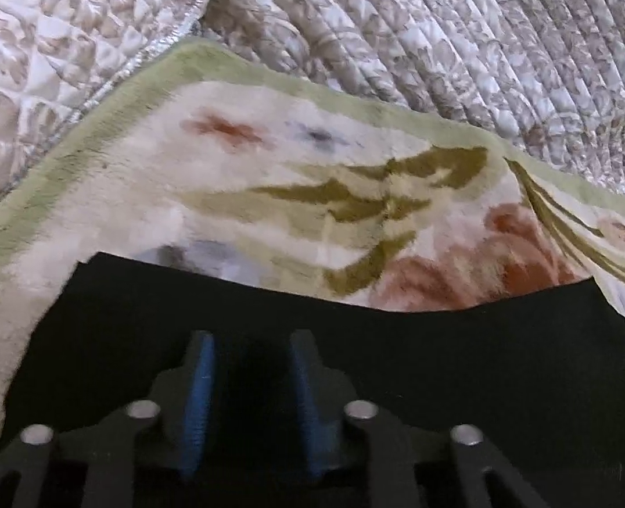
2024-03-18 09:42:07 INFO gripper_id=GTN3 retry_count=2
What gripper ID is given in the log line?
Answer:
The gripper ID in the log line is GTN3.
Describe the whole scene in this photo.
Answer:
A gripper with dark fingers reaches in from the bottom over a piece of plain black material. The black item lies on a cream blanket with a flower pattern and a green border. Behind it is a shiny, quilted cover with a faded print.
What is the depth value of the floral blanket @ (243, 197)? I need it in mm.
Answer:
About 203mm
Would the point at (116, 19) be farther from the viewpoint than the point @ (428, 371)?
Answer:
Yes
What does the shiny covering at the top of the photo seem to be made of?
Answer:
Quilted, satin-like fabric
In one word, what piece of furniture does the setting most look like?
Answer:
Bed
